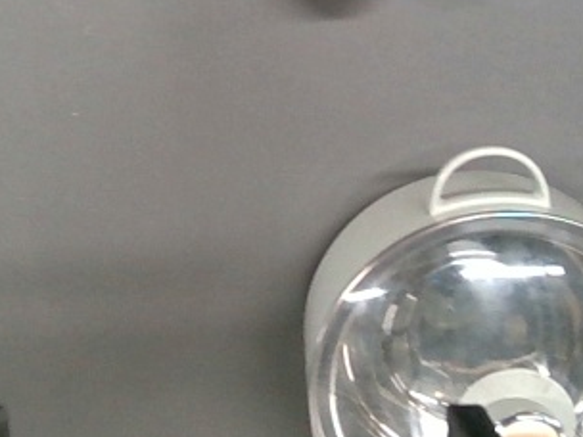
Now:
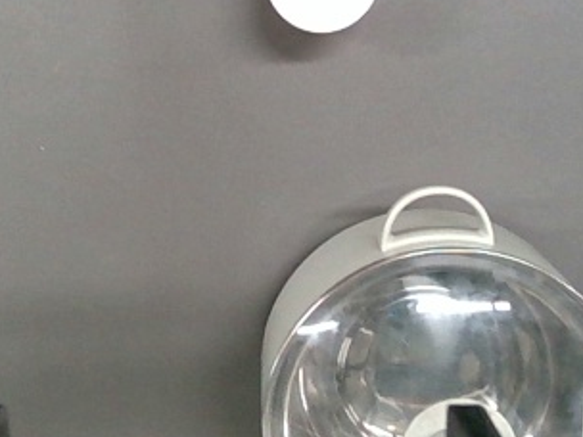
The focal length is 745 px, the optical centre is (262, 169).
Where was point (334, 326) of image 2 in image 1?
[381, 294]
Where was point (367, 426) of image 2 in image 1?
[414, 394]
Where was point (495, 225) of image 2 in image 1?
[551, 187]
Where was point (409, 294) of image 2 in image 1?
[458, 259]
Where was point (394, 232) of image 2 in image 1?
[443, 196]
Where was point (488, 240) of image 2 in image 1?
[543, 203]
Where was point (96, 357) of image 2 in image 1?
[135, 326]
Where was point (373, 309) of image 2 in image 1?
[419, 275]
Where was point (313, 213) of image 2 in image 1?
[355, 177]
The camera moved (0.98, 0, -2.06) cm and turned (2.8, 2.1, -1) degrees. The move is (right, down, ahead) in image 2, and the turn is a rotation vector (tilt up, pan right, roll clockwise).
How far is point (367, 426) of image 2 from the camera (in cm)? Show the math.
Same point in image 1: (414, 394)
Lens distortion: small
Corrected for the turn = (414, 394) rotated by (-2.8, -2.1, 1) degrees = (384, 435)
Shift in x = 384 − 367 = 17 px
Pixels from centre = 384 − 262 = 122 px
Depth = (focal length × move right − pixels from centre × move ahead) ÷ shift = (745 × 0.98 − 122 × (-2.06)) ÷ 17 = (730.1 − (-251.32)) ÷ 17 = 981.42 ÷ 17 = 57.7 cm
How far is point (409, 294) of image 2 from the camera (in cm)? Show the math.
Same point in image 1: (458, 259)
Lens distortion: small
Corrected for the turn = (458, 259) rotated by (-2.8, -2.1, 1) degrees = (428, 298)
Shift in x = 428 − 409 = 19 px
Pixels from centre = 428 − 262 = 166 px
Depth = (focal length × move right − pixels from centre × move ahead) ÷ shift = (745 × 0.98 − 166 × (-2.06)) ÷ 19 = (730.1 − (-341.96)) ÷ 19 = 1072.06 ÷ 19 = 56.4 cm
